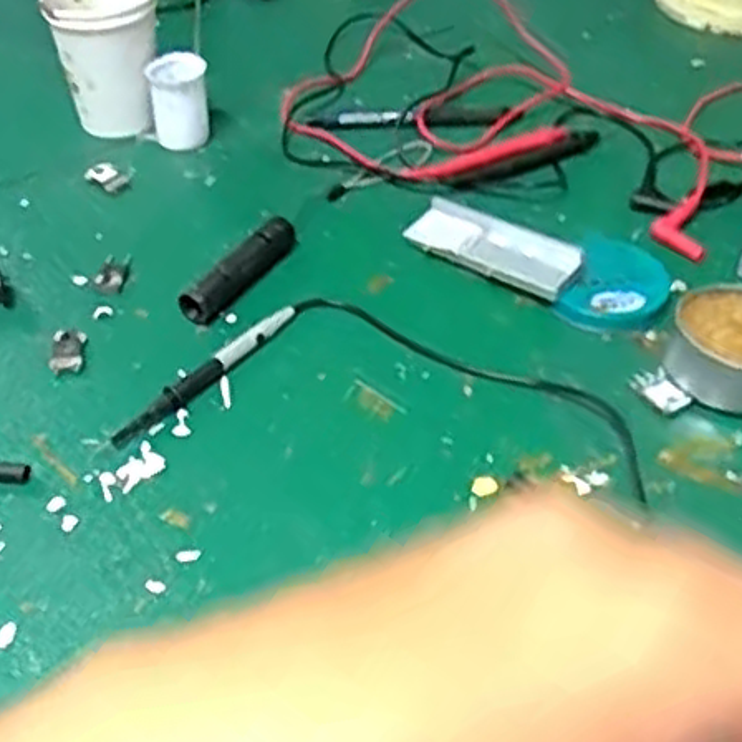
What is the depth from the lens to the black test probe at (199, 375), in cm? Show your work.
Opposite edges: (110, 444), (296, 309)
Actual span across the line of sight ~ 11.6 cm
Span in the image = sqrt((296 - 110)**2 + (444 - 309)**2) = 230 px
Focal length ~ 1010 px
Depth = focal length * actual span / span in the image = 1010 * 11.6 / 230 = 50.9 cm
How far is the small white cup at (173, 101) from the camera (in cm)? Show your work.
Opposite edges: (175, 51), (178, 152)
Actual span across the line of sight ~ 6.6 cm
Span in the image = sqrt((178 - 175)**2 + (152 - 51)**2) = 101 px
Depth = focal length * actual span / span in the image = 1010 * 6.6 / 101 = 66.0 cm
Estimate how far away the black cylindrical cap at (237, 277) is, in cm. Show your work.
Opposite edges: (185, 317), (292, 224)
Actual span across the line of sight ~ 7.9 cm
Span in the image = sqrt((292 - 185)**2 + (317 - 224)**2) = 142 px
Depth = focal length * actual span / span in the image = 1010 * 7.9 / 142 = 56.2 cm
